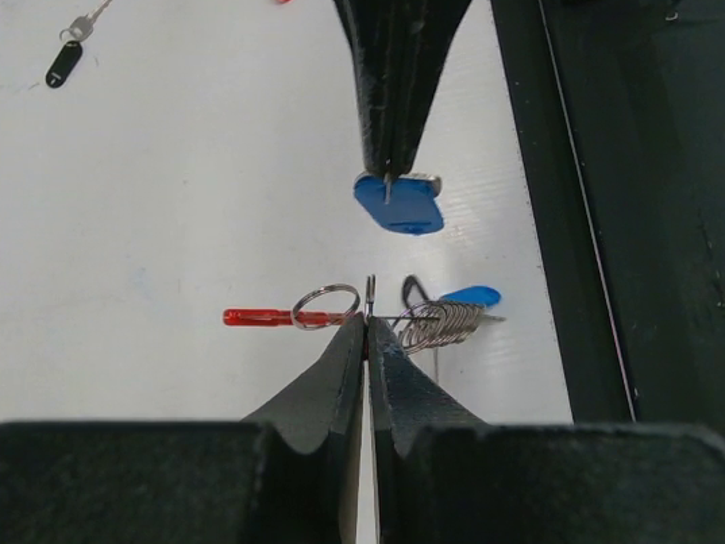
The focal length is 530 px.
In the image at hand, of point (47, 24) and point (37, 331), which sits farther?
point (47, 24)

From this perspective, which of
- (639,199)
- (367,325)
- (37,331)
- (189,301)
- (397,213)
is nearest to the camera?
(367,325)

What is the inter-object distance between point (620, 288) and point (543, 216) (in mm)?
67

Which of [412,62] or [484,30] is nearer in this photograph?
[412,62]

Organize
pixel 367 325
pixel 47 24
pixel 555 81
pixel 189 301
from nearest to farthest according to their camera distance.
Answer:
pixel 367 325
pixel 555 81
pixel 189 301
pixel 47 24

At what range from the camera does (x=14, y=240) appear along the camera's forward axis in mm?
457

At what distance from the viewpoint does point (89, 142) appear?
459mm

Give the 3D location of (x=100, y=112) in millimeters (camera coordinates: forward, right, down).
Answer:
(462, -229, -139)

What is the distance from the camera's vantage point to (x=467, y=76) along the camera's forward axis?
38.5 cm

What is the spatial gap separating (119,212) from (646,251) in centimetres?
39.5

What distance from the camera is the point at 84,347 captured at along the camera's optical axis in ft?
1.37

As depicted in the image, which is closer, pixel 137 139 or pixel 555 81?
pixel 555 81

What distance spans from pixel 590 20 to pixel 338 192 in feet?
0.71

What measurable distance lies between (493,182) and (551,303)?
0.09 meters

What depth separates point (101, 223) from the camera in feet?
1.44

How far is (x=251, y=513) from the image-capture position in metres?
0.03

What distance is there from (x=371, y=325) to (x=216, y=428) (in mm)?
104

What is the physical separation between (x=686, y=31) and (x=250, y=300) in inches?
13.92

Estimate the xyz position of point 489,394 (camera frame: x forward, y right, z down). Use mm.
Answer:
(338, 81, 79)

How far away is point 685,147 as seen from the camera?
334mm

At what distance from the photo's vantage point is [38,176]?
46.5 centimetres

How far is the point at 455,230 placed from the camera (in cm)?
36.5

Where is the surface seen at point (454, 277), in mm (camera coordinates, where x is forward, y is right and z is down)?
(359, 62, 4)
